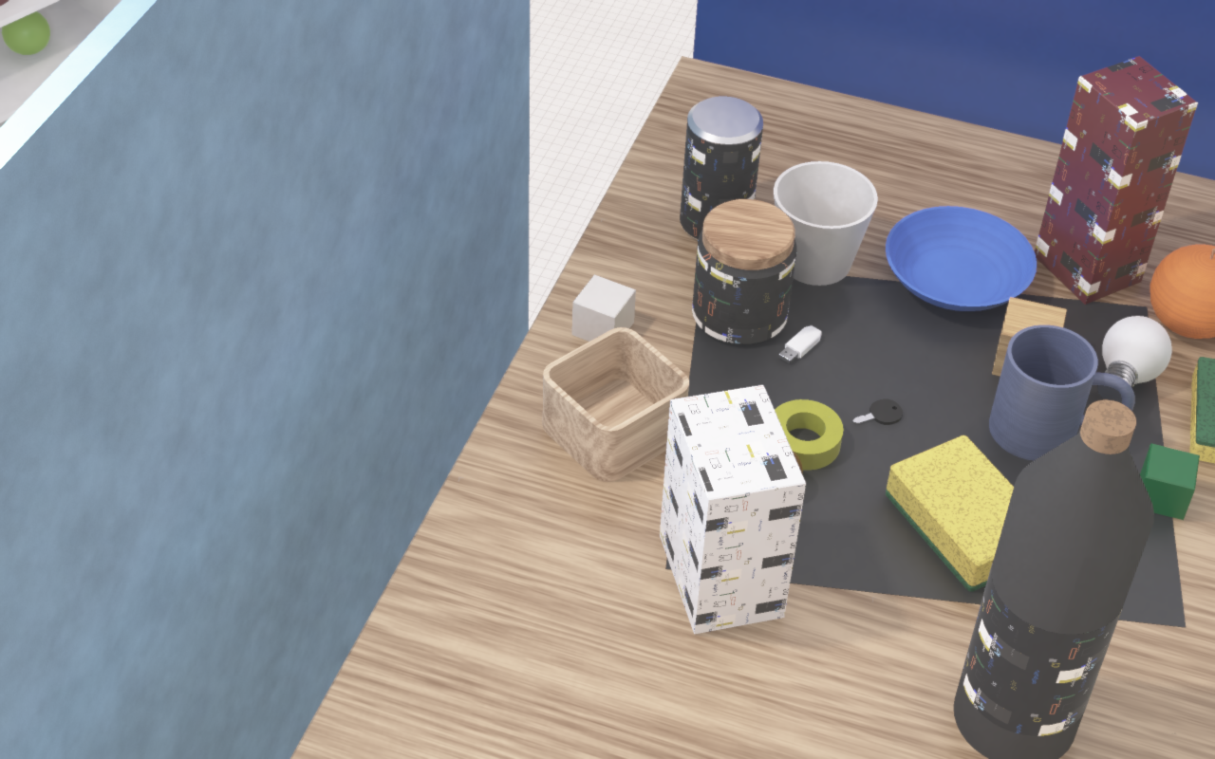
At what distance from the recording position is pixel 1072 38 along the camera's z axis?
184.1 cm

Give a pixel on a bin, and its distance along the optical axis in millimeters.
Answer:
(611,397), 1565 millimeters

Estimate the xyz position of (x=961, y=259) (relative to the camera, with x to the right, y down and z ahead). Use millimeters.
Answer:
(317, -108, 1698)

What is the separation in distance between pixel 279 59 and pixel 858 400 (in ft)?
1.792

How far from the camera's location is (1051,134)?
75.71 inches

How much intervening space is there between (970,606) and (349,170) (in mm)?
621

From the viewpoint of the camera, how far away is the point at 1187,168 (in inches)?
74.64

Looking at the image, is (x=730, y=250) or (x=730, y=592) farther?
(x=730, y=250)

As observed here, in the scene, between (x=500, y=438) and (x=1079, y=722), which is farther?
(x=500, y=438)

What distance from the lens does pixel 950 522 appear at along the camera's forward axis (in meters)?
1.440

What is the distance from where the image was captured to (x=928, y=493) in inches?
57.48

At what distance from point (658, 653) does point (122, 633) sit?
1.298ft

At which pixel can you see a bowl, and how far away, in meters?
(960, 258), 1.699 meters

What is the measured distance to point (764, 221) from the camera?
157.7 cm

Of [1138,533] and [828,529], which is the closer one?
[1138,533]

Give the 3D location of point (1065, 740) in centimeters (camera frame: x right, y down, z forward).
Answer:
(31.9, 25.1, 132.0)

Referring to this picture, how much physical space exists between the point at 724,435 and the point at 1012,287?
0.441 m

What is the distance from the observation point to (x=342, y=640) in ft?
6.242

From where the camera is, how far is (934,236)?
5.602 feet
